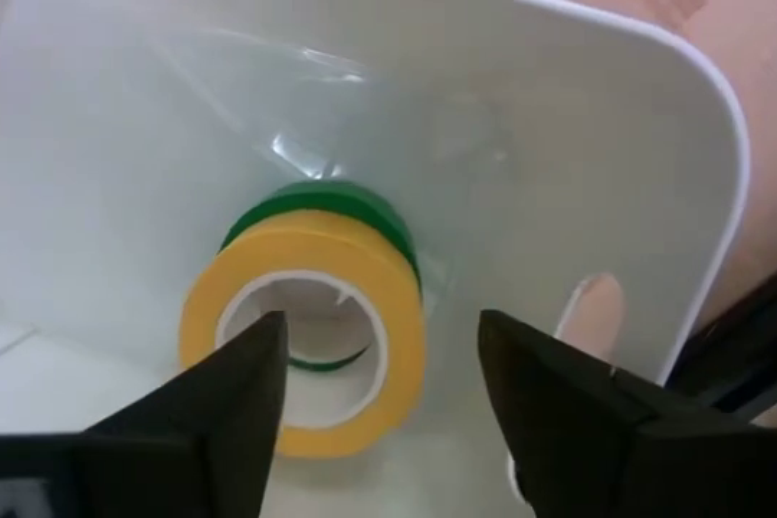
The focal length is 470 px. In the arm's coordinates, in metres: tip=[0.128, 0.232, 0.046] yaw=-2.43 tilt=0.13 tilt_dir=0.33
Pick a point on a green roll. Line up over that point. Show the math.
Green roll: at (360, 202)
Going straight down, the gripper lands at: (394, 334)
Error right in the image ≈ -0.013 m
Error up in the image ≈ 0.025 m
Image right, in the arm's axes = (cos(yaw), sin(yaw)) = (cos(-2.43), sin(-2.43)) = (-0.757, -0.653)
Image up, in the arm's axes = (-sin(yaw), cos(yaw)) = (0.653, -0.757)
Move = error right × image right + error up × image up = -0.013 × (-0.757, -0.653) + 0.025 × (0.653, -0.757) = (0.026, -0.010) m
Target = tip + move = (0.128, 0.232) + (0.026, -0.010) = (0.154, 0.222) m
Length of the move = √(0.026² + (-0.010)²) = 0.028 m
Lined up already (within 0.02 m)? 0.028 ≥ 0.02, so no
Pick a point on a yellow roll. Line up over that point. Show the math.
Yellow roll: at (302, 331)
Going straight down, the gripper lands at: (394, 334)
Error right in the image ≈ -0.033 m
Error up in the image ≈ -0.022 m
Image right, in the arm's axes = (cos(yaw), sin(yaw)) = (cos(-2.43), sin(-2.43)) = (-0.757, -0.653)
Image up, in the arm's axes = (-sin(yaw), cos(yaw)) = (0.653, -0.757)
Move = error right × image right + error up × image up = -0.033 × (-0.757, -0.653) + (-0.022) × (0.653, -0.757) = (0.011, 0.038) m
Target = tip + move = (0.128, 0.232) + (0.011, 0.038) = (0.139, 0.270) m
Length of the move = √(0.011² + 0.038²) = 0.040 m
Lined up already (within 0.02 m)? 0.040 ≥ 0.02, so no
